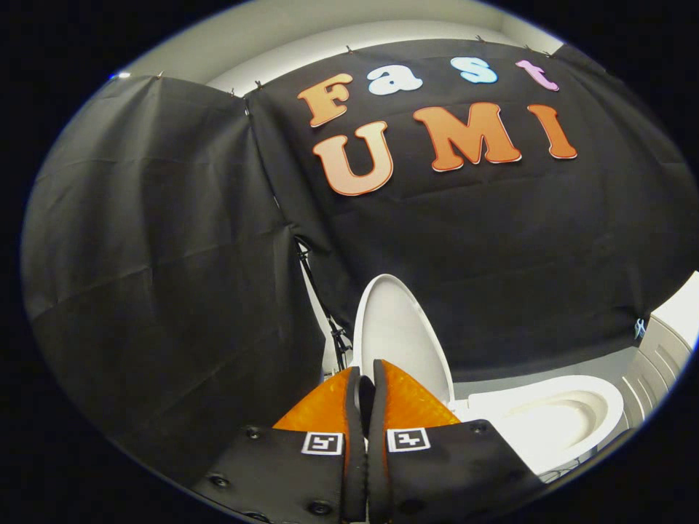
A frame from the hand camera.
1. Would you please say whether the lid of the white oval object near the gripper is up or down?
Up (open)
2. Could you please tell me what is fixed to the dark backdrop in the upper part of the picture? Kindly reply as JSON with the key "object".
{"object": "colourful letters"}
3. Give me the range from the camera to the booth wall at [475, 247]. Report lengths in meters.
0.878 m
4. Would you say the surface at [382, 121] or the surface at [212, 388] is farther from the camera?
the surface at [382, 121]
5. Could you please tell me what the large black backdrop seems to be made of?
It seems to be made of black fabric.
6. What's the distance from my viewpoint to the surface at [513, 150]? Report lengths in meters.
0.698 m
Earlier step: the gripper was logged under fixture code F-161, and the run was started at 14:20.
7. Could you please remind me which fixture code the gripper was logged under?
F-161
